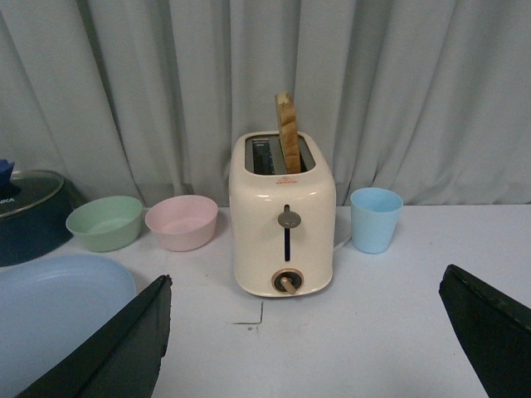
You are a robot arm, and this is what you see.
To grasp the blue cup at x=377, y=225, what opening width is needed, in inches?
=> about 2.6in
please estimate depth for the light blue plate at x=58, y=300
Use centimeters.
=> about 43.6cm
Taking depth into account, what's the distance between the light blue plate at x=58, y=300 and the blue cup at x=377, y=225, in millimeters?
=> about 451mm
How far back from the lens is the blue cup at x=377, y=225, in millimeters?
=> about 482mm
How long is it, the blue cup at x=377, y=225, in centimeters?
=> about 10.4cm
